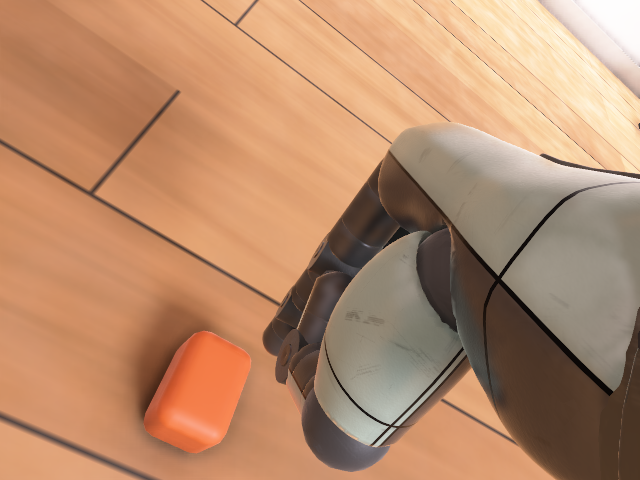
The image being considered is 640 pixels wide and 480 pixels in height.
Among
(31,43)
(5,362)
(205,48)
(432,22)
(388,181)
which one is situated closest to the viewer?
(388,181)

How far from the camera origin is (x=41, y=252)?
0.801 feet

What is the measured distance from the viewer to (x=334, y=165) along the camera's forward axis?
0.415 m

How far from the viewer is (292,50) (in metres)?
0.467

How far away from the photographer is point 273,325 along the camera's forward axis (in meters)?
0.176

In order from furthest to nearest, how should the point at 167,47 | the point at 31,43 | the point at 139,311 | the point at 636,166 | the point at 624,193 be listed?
the point at 636,166 > the point at 167,47 > the point at 31,43 > the point at 139,311 > the point at 624,193

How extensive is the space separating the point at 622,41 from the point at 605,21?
0.250ft

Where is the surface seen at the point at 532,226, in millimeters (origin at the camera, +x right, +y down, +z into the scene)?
(31, -2, 70)

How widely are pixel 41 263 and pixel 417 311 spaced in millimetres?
222

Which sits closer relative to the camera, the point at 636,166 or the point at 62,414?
the point at 62,414

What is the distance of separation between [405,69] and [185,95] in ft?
1.073

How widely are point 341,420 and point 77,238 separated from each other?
0.211 metres

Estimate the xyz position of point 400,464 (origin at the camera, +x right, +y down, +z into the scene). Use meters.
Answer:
(0.051, 0.143, 0.303)

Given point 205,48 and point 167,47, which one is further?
point 205,48

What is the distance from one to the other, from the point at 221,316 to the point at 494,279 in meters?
0.232

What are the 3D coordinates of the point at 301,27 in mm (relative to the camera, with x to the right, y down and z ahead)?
(-19, -222, 498)

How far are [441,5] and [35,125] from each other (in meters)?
0.700

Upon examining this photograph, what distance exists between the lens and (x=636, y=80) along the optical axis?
130.2 cm

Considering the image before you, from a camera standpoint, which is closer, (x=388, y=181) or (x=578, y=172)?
(x=578, y=172)

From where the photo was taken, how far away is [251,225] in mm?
330

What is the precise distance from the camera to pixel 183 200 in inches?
12.16

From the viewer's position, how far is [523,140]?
0.693 m

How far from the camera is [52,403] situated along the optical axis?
8.47 inches
